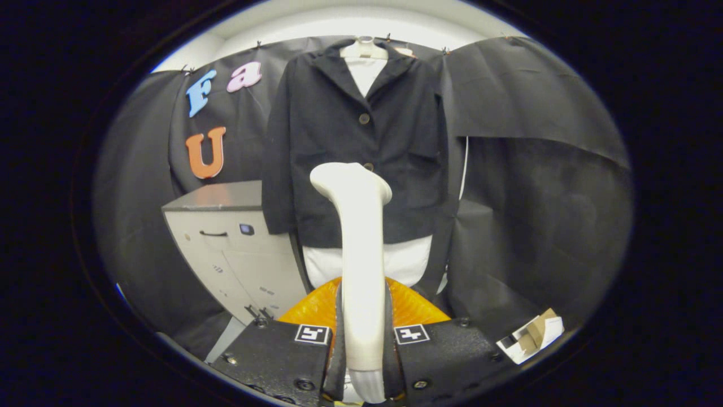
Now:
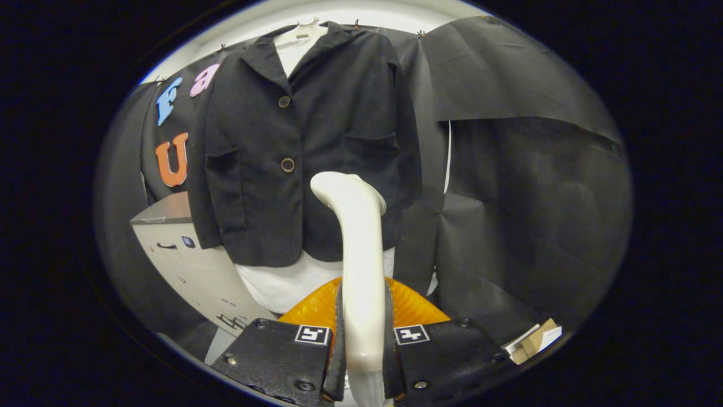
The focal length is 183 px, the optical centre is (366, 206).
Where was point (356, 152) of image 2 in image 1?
[414, 164]
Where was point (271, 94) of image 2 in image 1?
[352, 109]
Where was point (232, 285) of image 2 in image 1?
[282, 272]
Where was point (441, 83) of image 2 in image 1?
[463, 103]
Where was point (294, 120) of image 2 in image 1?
[373, 134]
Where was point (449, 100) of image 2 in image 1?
[468, 118]
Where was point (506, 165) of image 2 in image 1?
[513, 176]
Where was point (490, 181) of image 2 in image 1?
[499, 190]
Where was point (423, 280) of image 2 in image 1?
[436, 277]
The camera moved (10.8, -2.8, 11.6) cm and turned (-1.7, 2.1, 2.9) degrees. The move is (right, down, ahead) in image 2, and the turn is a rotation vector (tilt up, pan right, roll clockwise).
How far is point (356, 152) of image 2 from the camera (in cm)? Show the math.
Match in image 1: (414, 164)
Lens distortion: too large to triangulate
Depth by eye ≈ 28.2 cm
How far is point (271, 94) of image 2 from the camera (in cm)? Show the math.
Match in image 1: (352, 109)
Lens distortion: too large to triangulate
Depth by eye ≈ 21.9 cm
